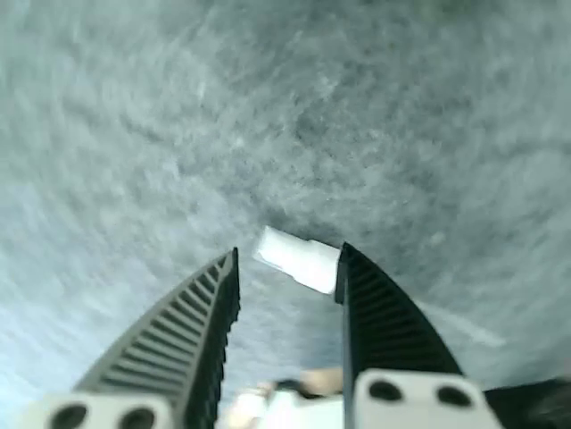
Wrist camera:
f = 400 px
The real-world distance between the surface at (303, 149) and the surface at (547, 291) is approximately 6.4 inches.
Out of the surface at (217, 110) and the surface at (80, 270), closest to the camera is the surface at (217, 110).
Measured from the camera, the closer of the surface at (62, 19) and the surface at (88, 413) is the surface at (88, 413).
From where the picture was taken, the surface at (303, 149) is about 7.0 inches away.
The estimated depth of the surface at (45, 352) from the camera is 9.5 inches.
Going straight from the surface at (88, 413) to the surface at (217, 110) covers 5.0 inches.
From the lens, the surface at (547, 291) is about 8.8 inches away.
